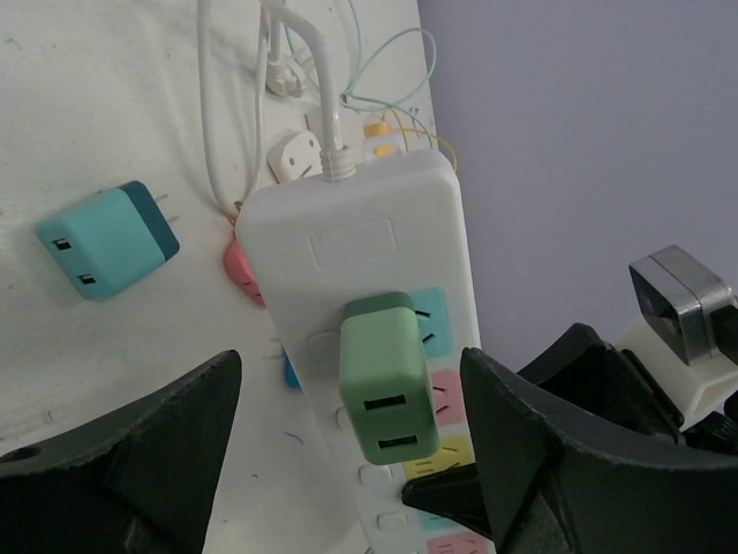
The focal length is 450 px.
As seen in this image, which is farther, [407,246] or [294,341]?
[294,341]

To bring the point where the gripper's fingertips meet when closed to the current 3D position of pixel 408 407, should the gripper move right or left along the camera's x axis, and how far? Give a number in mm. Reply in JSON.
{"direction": "right", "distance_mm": 18}

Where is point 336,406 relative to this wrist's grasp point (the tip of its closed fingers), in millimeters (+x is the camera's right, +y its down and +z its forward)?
(-9, 30, 47)

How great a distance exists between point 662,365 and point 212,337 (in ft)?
0.807

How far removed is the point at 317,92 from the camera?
1.344ft

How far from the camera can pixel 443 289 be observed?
0.161 metres

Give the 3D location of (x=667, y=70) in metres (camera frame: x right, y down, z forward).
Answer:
(0.401, -0.289, 0.613)

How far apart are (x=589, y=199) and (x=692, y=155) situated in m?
0.138

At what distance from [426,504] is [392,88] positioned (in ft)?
1.609

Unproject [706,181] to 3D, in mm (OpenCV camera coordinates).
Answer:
(451, -135, 607)

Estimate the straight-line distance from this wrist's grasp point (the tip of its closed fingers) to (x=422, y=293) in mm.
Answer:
34

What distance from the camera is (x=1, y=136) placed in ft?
0.618

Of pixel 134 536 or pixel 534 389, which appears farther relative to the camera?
pixel 534 389

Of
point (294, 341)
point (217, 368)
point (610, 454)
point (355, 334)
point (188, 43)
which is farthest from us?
point (188, 43)

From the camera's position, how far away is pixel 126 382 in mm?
223

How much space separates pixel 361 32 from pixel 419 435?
19.33 inches

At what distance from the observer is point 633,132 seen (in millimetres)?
638

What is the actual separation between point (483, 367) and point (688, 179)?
2.160 ft

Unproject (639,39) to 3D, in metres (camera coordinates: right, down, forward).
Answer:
(0.369, -0.338, 0.623)

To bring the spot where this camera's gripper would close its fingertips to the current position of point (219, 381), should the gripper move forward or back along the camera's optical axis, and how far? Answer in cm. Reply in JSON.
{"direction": "back", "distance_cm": 2.1}

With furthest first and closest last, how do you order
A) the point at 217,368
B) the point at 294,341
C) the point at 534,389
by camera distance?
1. the point at 294,341
2. the point at 217,368
3. the point at 534,389

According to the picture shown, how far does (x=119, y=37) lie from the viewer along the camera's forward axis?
0.791 ft

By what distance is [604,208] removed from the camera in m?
0.664

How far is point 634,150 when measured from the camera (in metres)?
0.640

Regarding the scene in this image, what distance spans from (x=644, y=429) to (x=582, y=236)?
550mm

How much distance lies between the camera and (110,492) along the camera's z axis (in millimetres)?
73
